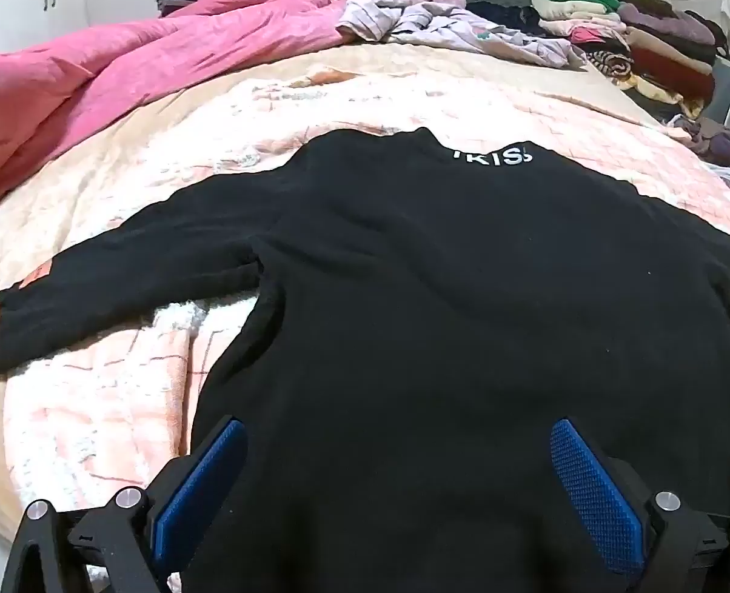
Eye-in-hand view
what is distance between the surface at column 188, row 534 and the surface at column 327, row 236 20.8cm
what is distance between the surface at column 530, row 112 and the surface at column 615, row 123 22.3cm
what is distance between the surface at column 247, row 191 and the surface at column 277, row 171 4.5cm
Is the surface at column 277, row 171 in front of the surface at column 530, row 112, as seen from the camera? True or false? true
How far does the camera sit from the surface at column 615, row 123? 53.7cm
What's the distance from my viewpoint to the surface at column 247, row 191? 29.7cm
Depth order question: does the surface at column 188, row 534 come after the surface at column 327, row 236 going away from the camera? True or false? false
